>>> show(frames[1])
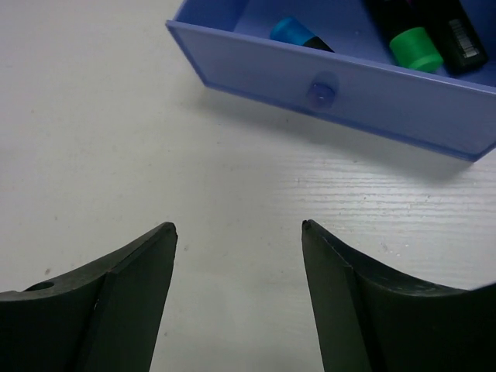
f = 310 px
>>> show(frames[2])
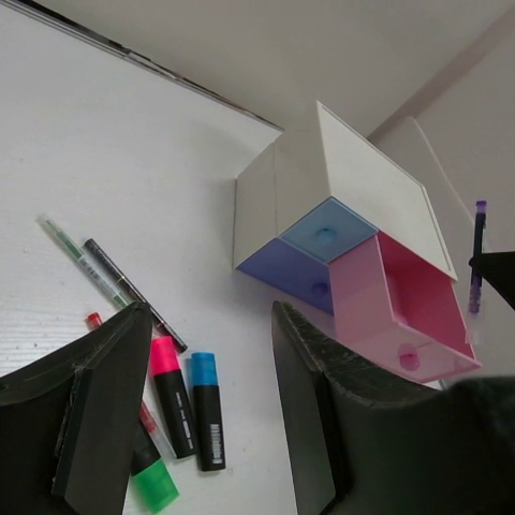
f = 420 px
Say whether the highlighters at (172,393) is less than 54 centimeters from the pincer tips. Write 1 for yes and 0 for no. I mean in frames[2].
1
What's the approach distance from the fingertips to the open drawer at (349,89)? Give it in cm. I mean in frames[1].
That'd be 9.2 centimeters.
